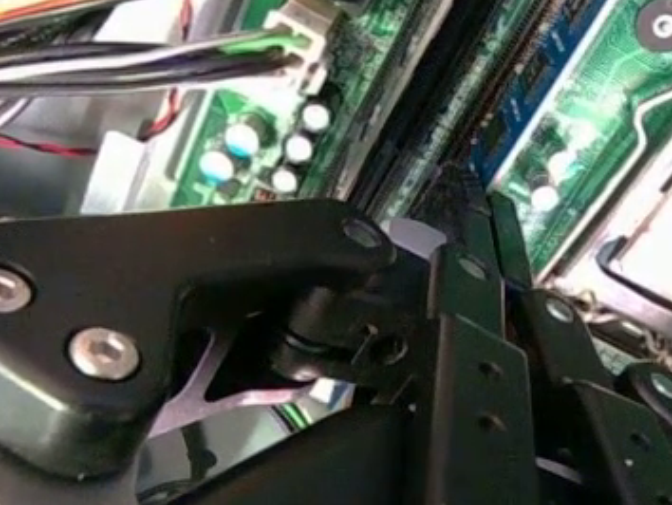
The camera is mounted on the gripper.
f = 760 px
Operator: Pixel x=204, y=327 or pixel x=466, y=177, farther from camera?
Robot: pixel x=466, y=177
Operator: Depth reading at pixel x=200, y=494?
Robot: ~71 mm
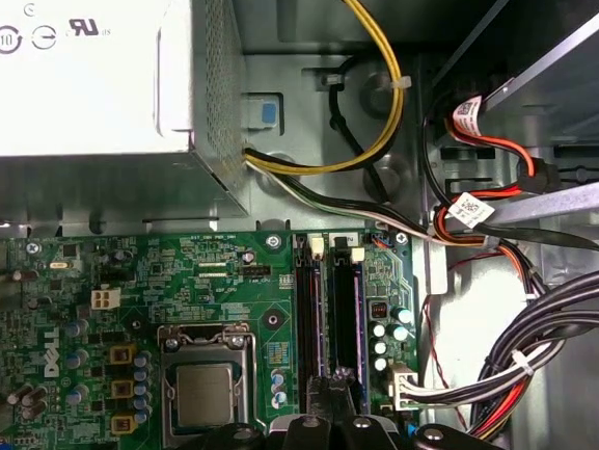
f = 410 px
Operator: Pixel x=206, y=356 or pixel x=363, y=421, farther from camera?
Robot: pixel x=206, y=356
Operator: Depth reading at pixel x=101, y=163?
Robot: ~99 mm
